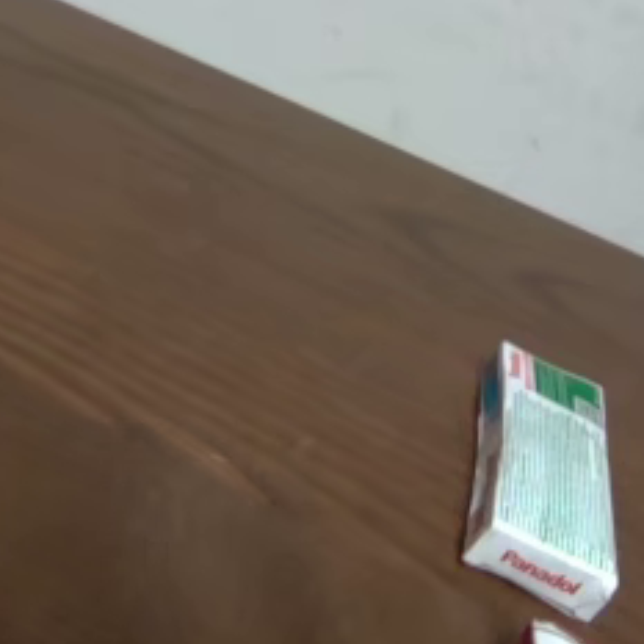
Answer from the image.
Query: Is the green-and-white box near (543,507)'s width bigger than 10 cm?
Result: Nope
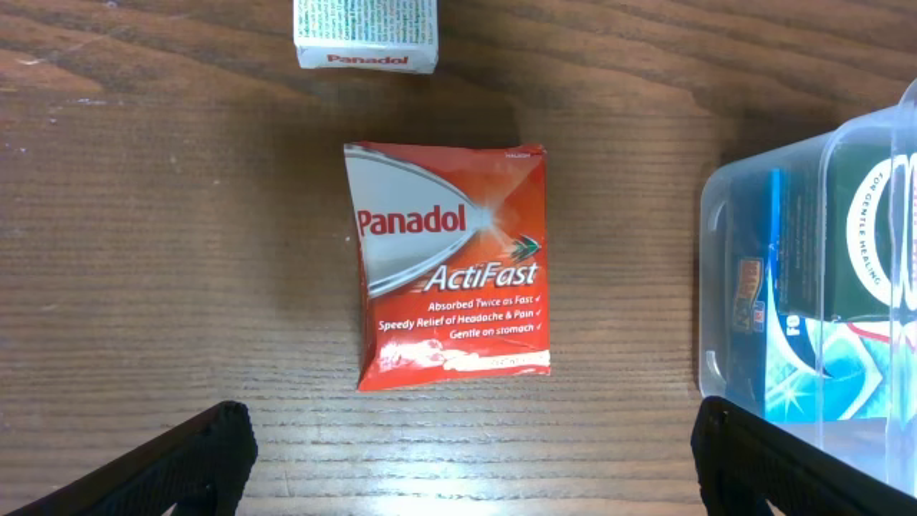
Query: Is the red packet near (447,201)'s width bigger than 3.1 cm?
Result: Yep
